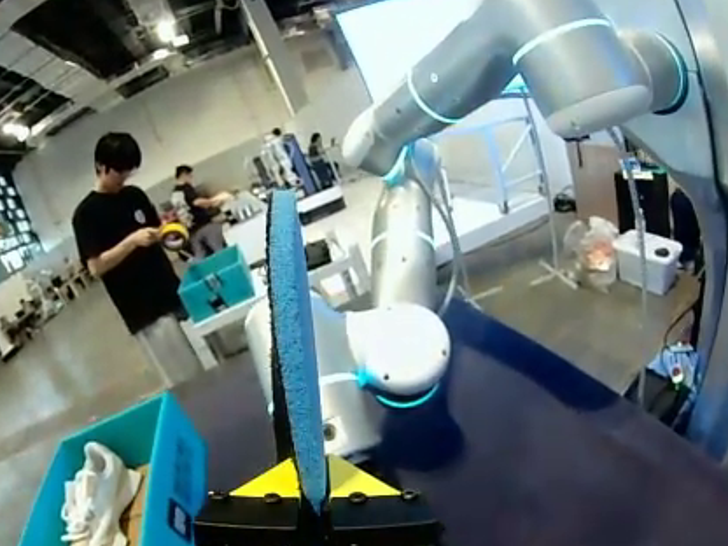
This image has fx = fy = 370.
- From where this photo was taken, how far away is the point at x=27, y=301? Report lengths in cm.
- It's 523 cm away.
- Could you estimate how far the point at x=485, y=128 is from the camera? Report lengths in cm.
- It's 297 cm away.
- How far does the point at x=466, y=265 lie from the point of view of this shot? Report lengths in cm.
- It's 275 cm away.
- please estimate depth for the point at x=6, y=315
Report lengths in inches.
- That's 187 in.
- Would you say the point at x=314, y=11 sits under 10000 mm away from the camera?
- yes
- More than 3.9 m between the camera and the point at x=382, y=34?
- no
